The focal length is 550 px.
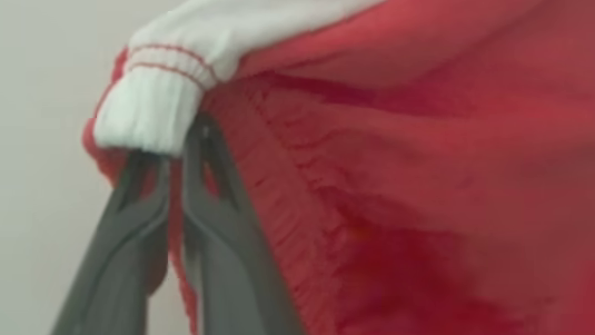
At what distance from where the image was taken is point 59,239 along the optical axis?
0.946ft

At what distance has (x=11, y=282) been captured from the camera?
272 mm

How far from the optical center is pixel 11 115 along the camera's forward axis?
10.40 inches

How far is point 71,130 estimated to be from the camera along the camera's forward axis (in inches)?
11.31
